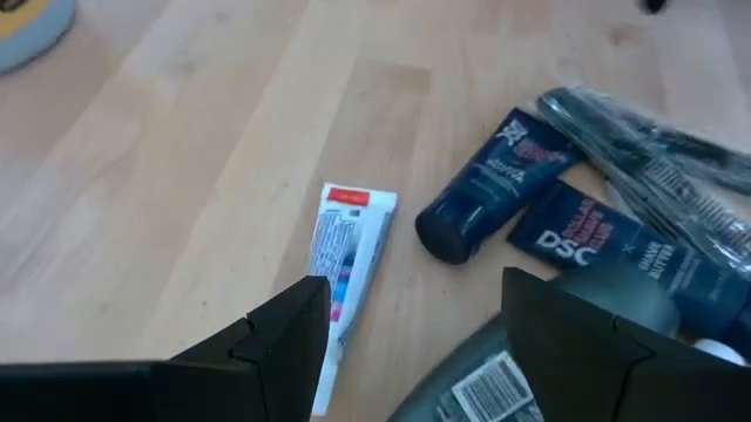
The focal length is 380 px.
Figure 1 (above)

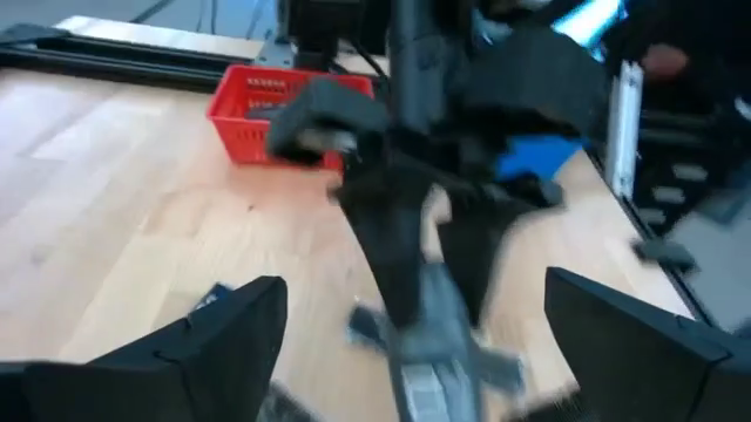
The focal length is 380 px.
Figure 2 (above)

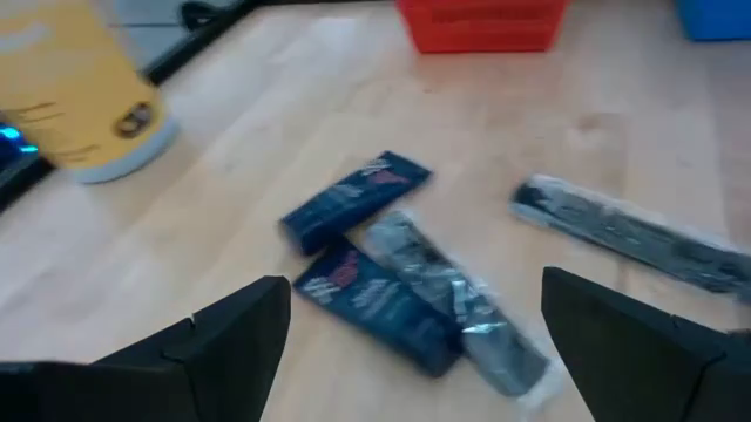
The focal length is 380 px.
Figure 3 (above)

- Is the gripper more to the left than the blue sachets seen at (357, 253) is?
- No
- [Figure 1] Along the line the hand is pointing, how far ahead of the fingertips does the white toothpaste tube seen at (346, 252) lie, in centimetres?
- Roughly 4.9 cm
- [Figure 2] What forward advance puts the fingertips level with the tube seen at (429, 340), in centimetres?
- Roughly 4.6 cm
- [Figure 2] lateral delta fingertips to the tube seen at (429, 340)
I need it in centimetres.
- 1.3 cm right
